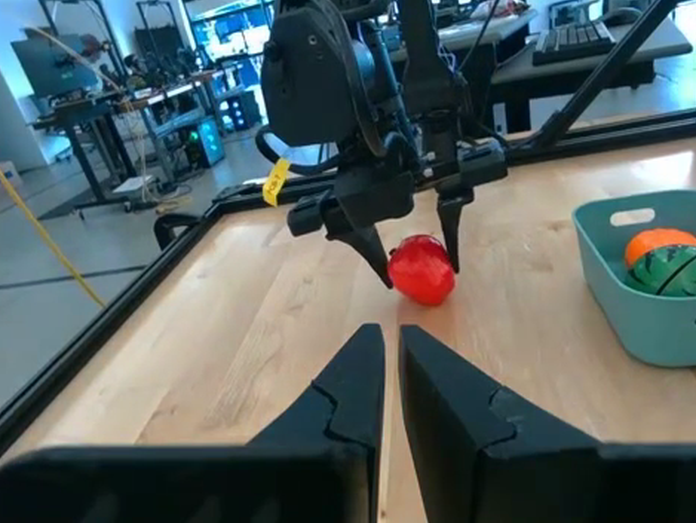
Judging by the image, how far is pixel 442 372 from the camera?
8.0cm

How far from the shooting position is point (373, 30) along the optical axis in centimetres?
33.9

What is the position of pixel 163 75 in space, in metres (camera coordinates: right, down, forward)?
(-1.700, -1.718, 4.427)

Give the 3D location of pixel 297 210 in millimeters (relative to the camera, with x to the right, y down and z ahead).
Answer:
(-44, -44, 415)

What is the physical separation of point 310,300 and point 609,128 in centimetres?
53.7

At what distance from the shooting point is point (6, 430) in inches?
15.09

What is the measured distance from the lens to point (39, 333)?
8.654 ft

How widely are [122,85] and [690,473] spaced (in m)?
5.009

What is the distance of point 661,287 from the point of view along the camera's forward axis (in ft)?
1.004

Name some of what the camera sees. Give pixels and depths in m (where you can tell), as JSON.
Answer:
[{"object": "teal tupperware", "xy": [680, 335], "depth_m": 0.282}, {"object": "dark green striped ball", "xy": [687, 274], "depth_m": 0.298}, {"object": "orange ball", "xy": [661, 241]}]

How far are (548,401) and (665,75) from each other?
3.010ft

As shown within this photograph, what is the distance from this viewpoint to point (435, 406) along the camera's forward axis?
77mm

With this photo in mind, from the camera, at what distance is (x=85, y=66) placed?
4.210m

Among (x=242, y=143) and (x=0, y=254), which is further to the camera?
(x=242, y=143)

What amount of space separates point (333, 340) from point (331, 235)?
0.090 meters

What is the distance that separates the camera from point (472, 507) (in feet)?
0.206

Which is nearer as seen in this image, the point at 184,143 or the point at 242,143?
the point at 184,143
